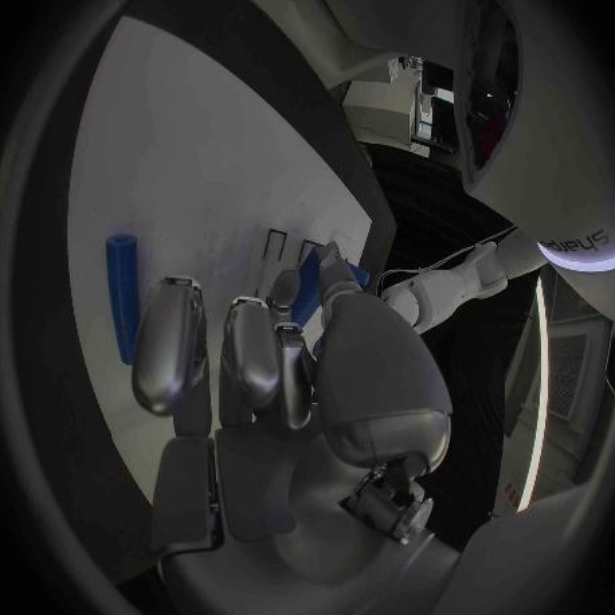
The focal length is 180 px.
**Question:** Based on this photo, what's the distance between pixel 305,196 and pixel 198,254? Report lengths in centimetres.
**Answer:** around 10.5 centimetres

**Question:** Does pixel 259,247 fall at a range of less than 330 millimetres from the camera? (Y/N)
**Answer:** Y

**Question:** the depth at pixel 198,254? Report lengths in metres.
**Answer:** around 0.095 metres

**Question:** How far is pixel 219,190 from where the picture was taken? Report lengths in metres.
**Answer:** around 0.091 metres

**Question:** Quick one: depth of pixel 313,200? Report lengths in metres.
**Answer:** around 0.167 metres

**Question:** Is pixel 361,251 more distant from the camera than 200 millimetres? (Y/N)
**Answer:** Y

